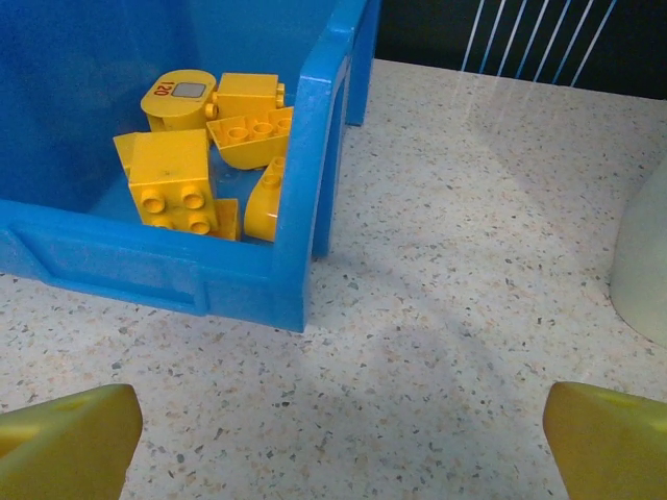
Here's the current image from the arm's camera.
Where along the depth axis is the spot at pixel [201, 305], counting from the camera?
approx. 16.0 centimetres
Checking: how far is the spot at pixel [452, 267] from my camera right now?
approx. 22.4 centimetres
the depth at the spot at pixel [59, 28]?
approx. 20.3 centimetres
